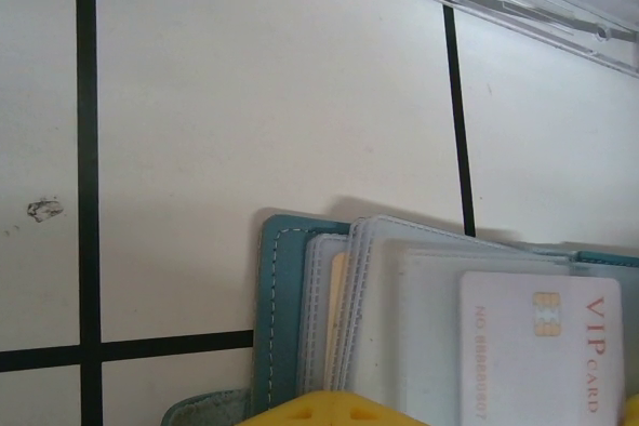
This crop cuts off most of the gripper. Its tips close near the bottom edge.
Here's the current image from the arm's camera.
sideways alignment to the pale pink VIP card at <542, 389>: Right by 5.4 centimetres.
